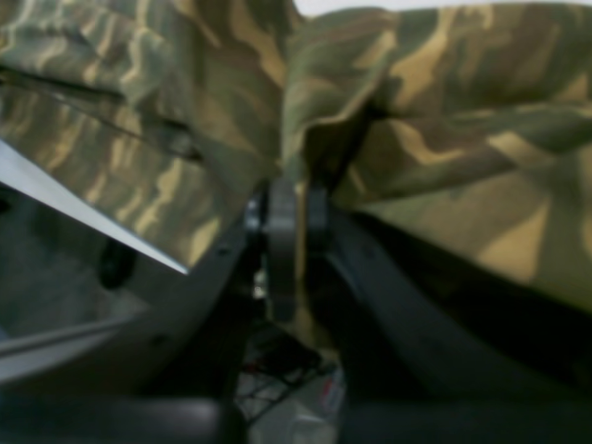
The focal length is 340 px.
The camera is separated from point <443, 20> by 5.7 inches.
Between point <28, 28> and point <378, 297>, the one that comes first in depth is point <378, 297>.
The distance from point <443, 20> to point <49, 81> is 13.8 inches.
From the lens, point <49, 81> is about 12.6 inches away.
